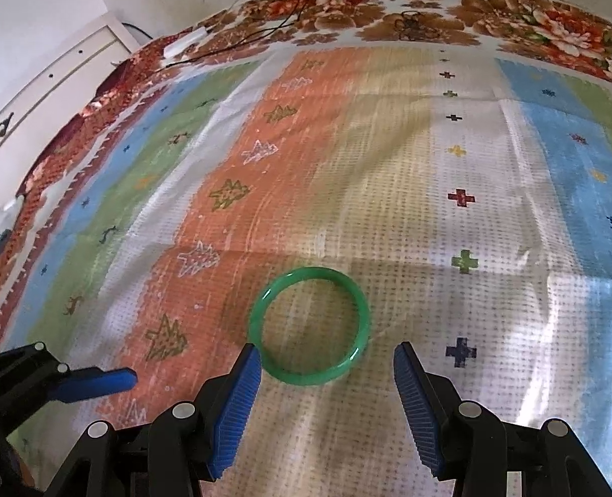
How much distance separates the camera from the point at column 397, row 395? 136 millimeters
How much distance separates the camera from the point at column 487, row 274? 157 millimeters
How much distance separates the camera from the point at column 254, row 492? 123 millimeters
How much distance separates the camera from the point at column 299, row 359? 164 millimeters
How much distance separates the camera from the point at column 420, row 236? 186 millimeters
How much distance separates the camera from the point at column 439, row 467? 56 millimeters
